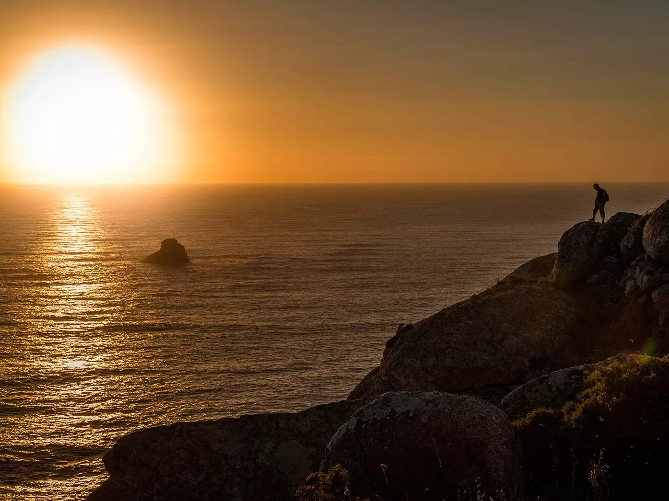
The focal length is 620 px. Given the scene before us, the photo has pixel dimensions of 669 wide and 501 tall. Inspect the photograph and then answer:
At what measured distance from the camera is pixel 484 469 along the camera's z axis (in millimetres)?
10691

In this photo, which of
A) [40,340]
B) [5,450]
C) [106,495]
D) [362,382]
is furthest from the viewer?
[40,340]

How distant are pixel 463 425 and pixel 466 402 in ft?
1.82

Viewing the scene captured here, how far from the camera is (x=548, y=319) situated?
2419cm

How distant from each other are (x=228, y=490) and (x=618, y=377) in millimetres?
9090

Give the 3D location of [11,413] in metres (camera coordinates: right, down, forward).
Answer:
(-23.79, 11.99, 45.18)

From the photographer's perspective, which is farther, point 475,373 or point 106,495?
point 475,373

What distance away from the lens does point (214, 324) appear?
232 feet

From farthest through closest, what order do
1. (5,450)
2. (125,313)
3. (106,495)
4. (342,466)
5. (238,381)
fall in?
(125,313) > (238,381) > (5,450) > (106,495) > (342,466)

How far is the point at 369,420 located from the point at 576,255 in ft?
57.8

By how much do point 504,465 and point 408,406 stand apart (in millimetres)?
1968

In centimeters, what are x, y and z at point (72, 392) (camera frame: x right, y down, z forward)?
(-2136, 1158, 5000)

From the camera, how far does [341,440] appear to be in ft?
38.3

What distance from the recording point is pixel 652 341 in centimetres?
2073

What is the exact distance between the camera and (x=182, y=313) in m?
76.5

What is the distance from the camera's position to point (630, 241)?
24.6 metres

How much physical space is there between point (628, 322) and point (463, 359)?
604 cm

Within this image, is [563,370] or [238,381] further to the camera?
[238,381]

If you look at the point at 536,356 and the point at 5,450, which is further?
the point at 5,450

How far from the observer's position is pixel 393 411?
38.2 ft

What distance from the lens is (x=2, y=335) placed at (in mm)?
66030

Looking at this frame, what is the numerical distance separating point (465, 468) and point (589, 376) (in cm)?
465

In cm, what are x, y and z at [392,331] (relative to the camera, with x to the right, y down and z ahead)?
(625, 877, 6634)
